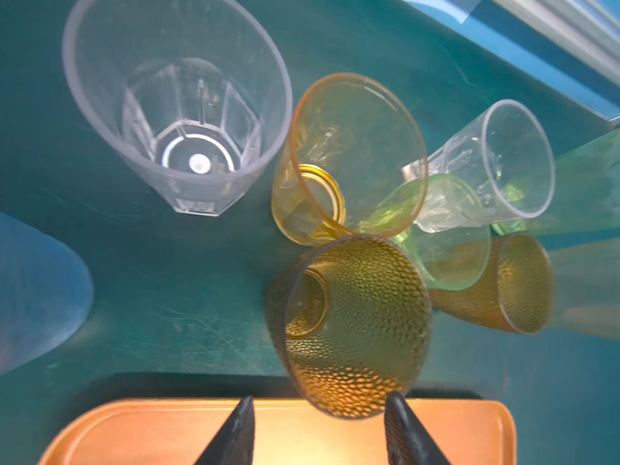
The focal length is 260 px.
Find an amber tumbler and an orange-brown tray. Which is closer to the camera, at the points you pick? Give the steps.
Amber tumbler: pixel (318, 309), depth ≈ 20.8 cm
Orange-brown tray: pixel (127, 431), depth ≈ 15.3 cm
Compare the depths: 15.3 < 20.8
Closer to the camera: orange-brown tray
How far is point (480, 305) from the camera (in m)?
0.20
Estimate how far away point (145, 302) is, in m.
0.17
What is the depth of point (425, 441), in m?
0.07
